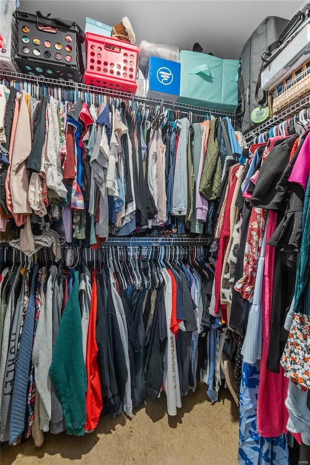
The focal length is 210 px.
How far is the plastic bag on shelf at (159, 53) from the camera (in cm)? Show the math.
Edge pixels: (138, 57), (178, 57)
Real span ≈ 31.0 cm
Span in the image = 178 - 138 = 40 px
Distance from the camera = focal length · real span / span in the image = 210 · 31.0 / 40 = 162.8 cm
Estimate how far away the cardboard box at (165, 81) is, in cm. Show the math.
Edge pixels: (163, 58), (163, 99)
Real span ≈ 29.9 cm
Span in the image = 99 - 58 = 41 px
Distance from the camera = focal length · real span / span in the image = 210 · 29.9 / 41 = 153.1 cm
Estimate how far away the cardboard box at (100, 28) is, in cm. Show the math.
Edge pixels: (85, 25), (112, 30)
Real span ≈ 18.6 cm
Span in the image = √((112 - 85)² + (30 - 25)²) = 27 px
Distance from the camera = focal length · real span / span in the image = 210 · 18.6 / 27 = 144.7 cm
